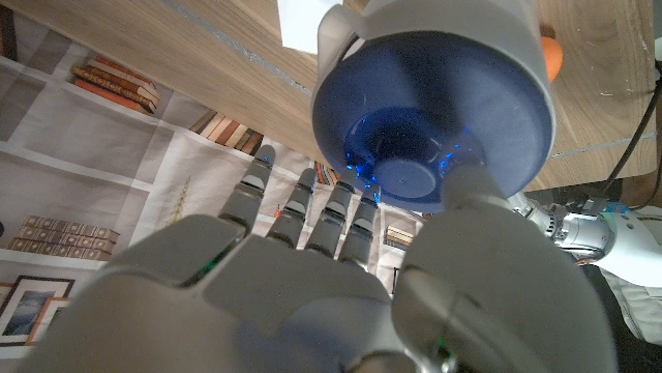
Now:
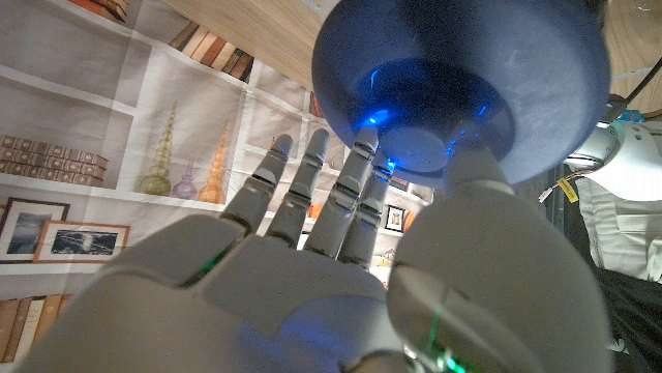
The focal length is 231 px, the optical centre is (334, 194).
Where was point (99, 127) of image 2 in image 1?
[117, 204]
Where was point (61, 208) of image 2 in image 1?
[65, 284]
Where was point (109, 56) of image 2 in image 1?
[136, 142]
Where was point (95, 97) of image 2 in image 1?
[118, 177]
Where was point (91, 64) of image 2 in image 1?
[119, 149]
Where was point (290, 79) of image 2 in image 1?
[295, 151]
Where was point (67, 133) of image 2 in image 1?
[87, 210]
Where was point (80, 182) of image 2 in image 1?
[89, 257]
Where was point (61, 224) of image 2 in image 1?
[62, 301]
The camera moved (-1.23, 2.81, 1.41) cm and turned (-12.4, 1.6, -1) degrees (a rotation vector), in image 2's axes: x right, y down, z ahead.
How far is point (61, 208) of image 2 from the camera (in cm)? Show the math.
In image 1: (65, 284)
Lens distortion: small, but non-square pixels can throw off triangulation
Depth ≈ 43.4 cm
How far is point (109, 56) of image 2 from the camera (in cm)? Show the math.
In image 1: (136, 142)
Lens distortion: small, but non-square pixels can throw off triangulation
Depth ≈ 47.1 cm
